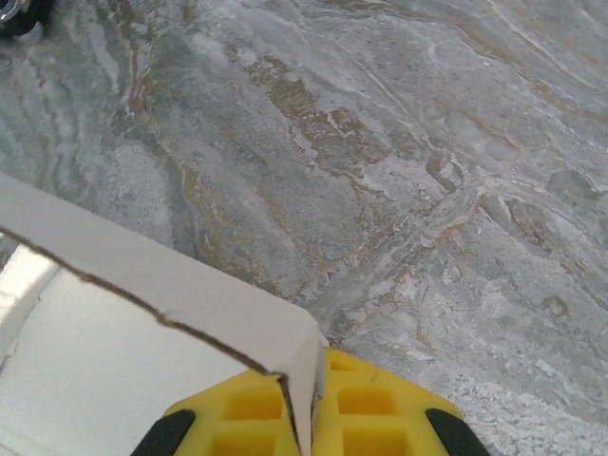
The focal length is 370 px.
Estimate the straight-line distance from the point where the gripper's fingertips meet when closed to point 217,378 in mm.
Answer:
150

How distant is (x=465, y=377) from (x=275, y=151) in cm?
18.6

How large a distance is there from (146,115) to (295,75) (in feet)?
0.37

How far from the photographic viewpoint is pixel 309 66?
0.888ft

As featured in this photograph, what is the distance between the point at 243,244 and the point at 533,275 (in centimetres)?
18.2

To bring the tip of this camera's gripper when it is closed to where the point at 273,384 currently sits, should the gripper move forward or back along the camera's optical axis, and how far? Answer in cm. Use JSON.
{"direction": "back", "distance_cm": 1.9}

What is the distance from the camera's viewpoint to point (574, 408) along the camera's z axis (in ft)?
0.68

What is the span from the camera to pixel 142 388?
224 mm

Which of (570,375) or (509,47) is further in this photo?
(509,47)

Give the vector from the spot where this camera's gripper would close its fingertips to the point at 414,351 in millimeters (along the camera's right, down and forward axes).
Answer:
(64, 38, 127)

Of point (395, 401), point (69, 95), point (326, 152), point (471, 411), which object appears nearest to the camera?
point (395, 401)

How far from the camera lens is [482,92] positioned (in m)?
0.26

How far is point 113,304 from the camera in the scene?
235 millimetres

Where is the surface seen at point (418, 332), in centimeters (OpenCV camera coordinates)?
(6.8, 6.2, 22.3)

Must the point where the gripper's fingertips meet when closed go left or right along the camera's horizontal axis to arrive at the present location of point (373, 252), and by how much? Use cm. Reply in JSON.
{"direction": "right", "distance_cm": 4.2}

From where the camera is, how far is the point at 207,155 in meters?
0.26

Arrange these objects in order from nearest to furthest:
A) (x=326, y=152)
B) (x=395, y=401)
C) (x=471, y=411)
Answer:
1. (x=395, y=401)
2. (x=471, y=411)
3. (x=326, y=152)

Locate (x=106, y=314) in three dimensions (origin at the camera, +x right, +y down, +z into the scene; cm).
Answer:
(-12.6, 5.5, 23.4)

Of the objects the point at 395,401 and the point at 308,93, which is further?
the point at 308,93

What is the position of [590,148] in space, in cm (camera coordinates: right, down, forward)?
(18.6, -5.2, 24.0)

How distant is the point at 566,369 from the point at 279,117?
238 millimetres

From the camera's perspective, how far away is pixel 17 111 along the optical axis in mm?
282

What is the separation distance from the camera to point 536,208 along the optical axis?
23.4 cm

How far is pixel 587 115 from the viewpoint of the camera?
245mm

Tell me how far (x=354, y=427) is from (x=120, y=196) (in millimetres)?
249

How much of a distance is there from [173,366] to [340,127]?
0.620ft
